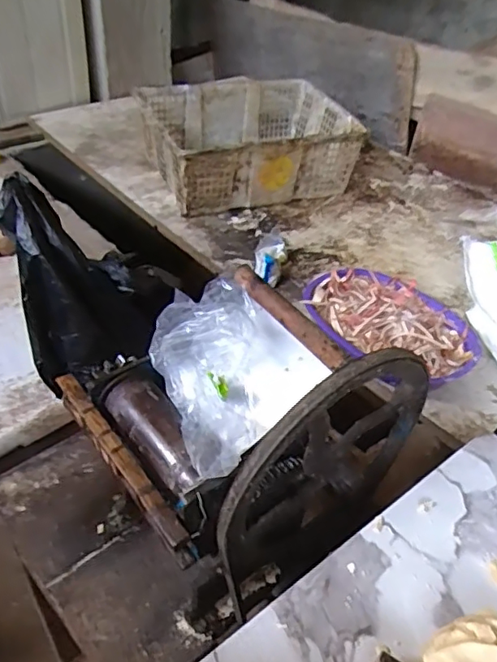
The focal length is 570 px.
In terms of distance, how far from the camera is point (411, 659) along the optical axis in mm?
416

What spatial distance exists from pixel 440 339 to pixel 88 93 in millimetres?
1355

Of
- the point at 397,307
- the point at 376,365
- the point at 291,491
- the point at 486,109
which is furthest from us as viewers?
the point at 486,109

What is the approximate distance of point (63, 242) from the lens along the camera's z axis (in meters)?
0.853

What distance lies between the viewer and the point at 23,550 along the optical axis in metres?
0.714

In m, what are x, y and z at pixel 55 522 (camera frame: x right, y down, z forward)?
(-0.243, 0.242, 0.724)

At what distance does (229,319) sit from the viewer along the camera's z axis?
57.5 cm

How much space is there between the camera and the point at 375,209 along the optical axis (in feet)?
4.508

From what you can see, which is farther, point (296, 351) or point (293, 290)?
point (293, 290)

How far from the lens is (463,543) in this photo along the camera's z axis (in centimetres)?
49.3

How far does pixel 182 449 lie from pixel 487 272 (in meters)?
0.700

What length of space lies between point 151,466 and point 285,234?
810 mm

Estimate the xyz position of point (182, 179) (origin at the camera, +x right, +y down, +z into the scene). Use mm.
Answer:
(-138, -316, 1207)

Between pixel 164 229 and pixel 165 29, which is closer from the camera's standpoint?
pixel 164 229

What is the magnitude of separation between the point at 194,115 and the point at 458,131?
686mm

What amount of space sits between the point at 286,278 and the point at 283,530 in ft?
2.111

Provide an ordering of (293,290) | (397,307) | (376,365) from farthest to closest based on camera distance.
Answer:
(293,290), (397,307), (376,365)

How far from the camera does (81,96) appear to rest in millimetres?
1756

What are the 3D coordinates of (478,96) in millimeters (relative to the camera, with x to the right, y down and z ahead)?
(565, -574, 1402)

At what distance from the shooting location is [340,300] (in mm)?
977

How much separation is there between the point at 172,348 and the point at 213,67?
6.082 feet

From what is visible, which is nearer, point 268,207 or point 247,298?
point 247,298

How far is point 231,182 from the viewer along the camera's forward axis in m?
1.276
